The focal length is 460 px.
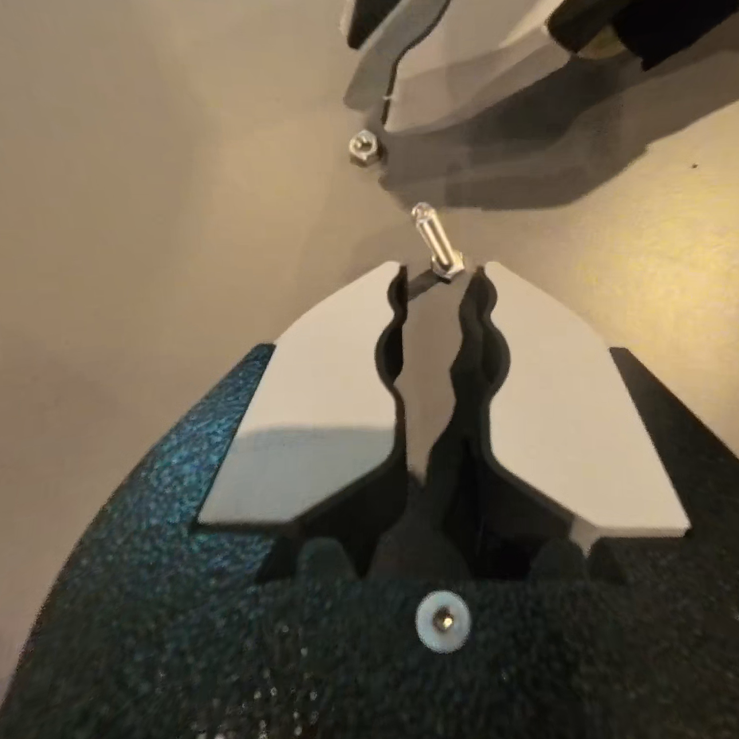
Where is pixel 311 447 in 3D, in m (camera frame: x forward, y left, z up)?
(0.078, 0.008, -0.012)

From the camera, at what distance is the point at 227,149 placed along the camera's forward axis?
0.173m

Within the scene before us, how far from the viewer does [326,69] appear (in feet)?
0.533

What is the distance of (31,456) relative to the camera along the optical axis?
0.188 m

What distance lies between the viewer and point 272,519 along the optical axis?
70 mm

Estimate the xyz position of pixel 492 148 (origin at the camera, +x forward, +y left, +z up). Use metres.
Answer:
(0.142, -0.042, 0.075)

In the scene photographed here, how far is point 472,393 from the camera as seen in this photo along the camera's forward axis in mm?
142

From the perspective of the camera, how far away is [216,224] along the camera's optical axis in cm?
17.2

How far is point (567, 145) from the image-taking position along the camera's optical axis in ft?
0.441

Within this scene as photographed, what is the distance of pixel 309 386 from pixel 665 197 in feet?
0.400

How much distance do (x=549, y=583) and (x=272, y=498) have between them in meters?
0.039

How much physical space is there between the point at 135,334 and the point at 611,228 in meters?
0.167

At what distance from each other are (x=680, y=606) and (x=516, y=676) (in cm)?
2.3

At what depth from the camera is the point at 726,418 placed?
0.391 ft

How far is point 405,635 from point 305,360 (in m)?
0.053

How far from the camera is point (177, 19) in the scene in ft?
0.602

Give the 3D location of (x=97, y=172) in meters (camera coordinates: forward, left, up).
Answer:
(0.189, 0.105, 0.079)
